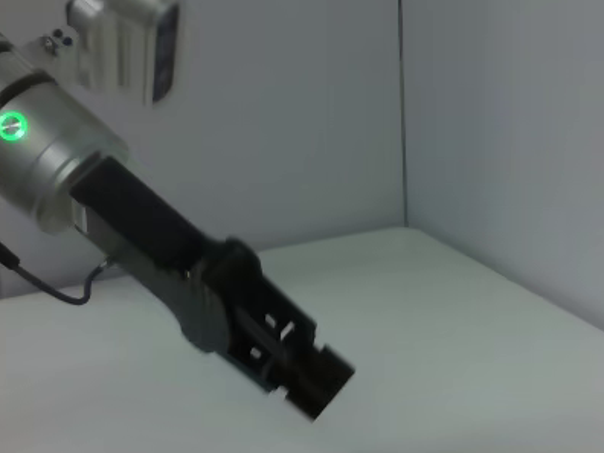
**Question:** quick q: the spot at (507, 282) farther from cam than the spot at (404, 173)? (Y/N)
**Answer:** N

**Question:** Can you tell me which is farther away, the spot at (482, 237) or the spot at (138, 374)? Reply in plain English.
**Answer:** Of the spot at (482, 237) and the spot at (138, 374), the more distant from the viewpoint is the spot at (482, 237).

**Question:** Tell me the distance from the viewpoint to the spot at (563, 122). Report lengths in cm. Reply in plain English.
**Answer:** The spot at (563, 122) appears at a camera distance of 66.5cm.

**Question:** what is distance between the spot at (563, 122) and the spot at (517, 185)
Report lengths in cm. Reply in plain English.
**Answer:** distance from the spot at (563, 122) to the spot at (517, 185) is roughly 8.4cm

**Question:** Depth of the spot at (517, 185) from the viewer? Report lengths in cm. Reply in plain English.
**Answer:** The spot at (517, 185) lies at roughly 73.6cm from the camera.

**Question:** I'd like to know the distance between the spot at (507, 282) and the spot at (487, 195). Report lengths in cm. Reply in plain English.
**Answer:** The spot at (507, 282) and the spot at (487, 195) sit about 7.7cm from each other.

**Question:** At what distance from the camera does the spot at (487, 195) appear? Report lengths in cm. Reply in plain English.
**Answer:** The z-distance from the camera to the spot at (487, 195) is 78.2cm.

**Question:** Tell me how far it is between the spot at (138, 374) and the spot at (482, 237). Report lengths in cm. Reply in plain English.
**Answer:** A straight line from the spot at (138, 374) to the spot at (482, 237) would be 32.9cm long.

